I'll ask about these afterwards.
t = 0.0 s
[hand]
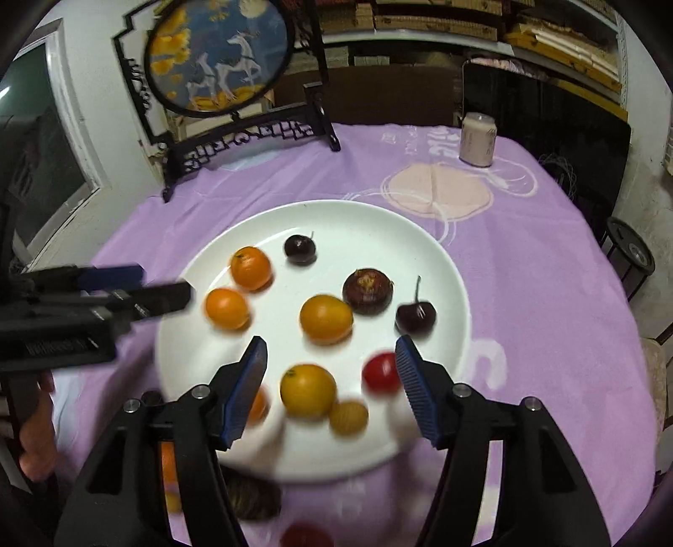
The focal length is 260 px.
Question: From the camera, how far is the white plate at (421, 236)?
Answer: Approximately 22.5 centimetres

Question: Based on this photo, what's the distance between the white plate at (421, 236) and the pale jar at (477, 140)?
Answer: Approximately 28.0 centimetres

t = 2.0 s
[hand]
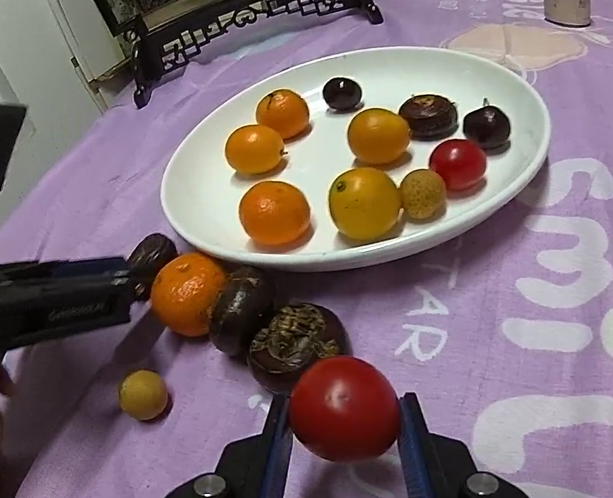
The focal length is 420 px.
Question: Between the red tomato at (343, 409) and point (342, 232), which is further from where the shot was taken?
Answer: Point (342, 232)

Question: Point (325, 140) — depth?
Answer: Approximately 30.1 centimetres

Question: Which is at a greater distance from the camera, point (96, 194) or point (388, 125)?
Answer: Point (96, 194)

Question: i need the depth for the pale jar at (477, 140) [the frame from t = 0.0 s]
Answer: Approximately 34.7 centimetres

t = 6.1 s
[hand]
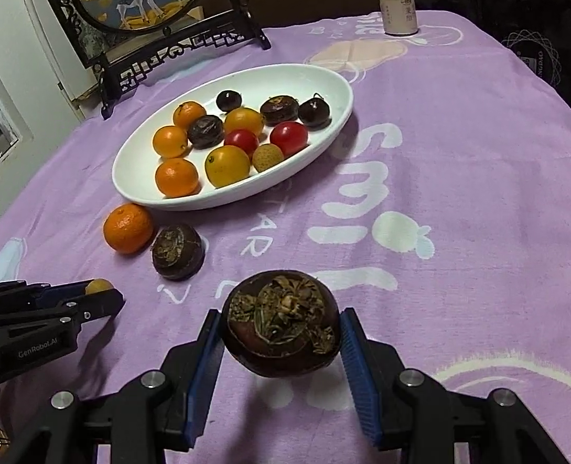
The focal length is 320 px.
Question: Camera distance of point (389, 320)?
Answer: Approximately 15.9 centimetres

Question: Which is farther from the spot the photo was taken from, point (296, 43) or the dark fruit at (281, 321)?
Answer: Point (296, 43)

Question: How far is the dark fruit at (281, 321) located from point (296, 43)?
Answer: Approximately 60.8 centimetres

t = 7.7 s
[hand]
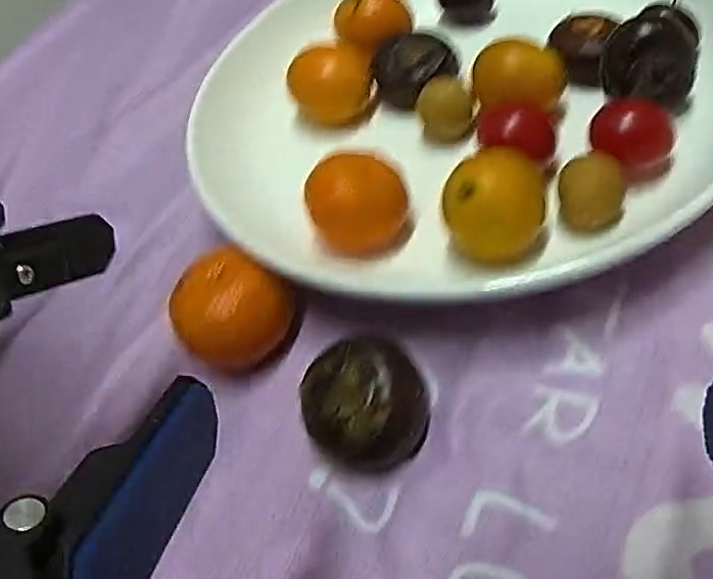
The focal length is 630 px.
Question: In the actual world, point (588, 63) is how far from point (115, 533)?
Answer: Approximately 24.6 centimetres

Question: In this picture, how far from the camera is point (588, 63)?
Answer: Approximately 24.2 centimetres

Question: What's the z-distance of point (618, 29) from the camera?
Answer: Approximately 23.1 centimetres

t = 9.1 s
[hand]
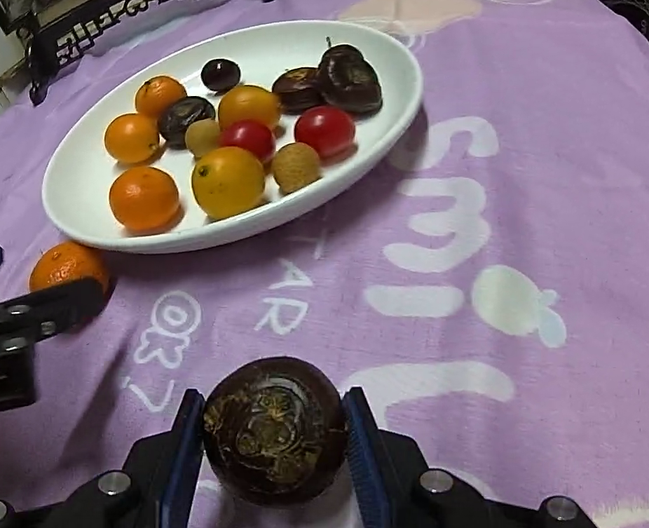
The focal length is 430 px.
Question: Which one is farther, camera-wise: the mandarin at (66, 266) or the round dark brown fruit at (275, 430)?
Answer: The mandarin

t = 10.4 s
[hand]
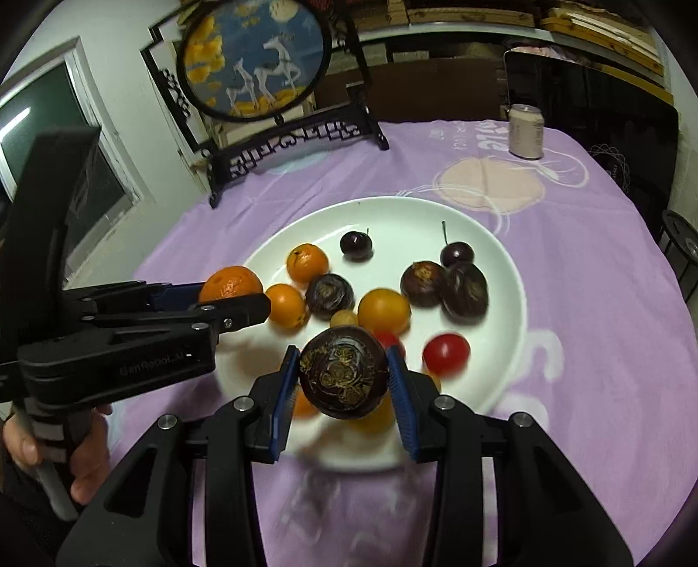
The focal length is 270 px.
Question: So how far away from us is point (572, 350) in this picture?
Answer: Approximately 14.8 centimetres

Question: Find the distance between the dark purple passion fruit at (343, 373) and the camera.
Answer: Approximately 10.2 centimetres

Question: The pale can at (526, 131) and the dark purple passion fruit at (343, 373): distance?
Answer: Approximately 46.1 centimetres

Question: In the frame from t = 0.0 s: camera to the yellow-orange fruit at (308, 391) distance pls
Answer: Approximately 13.5 centimetres

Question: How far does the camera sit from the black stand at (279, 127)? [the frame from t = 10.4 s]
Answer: Approximately 47.7 centimetres

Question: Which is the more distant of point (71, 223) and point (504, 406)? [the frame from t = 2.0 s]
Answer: Point (71, 223)

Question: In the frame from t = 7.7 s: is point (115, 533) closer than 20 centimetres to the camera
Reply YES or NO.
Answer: YES

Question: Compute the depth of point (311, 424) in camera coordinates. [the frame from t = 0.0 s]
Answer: Approximately 15.4 centimetres

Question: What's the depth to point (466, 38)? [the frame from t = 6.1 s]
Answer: Approximately 40.2 centimetres

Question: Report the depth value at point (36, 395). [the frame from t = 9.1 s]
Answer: Approximately 10.3 centimetres

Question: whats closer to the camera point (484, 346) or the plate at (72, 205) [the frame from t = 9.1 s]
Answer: Point (484, 346)

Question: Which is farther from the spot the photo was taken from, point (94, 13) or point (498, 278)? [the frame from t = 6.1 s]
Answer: Point (94, 13)

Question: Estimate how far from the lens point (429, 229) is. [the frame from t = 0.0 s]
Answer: Approximately 27.7 centimetres

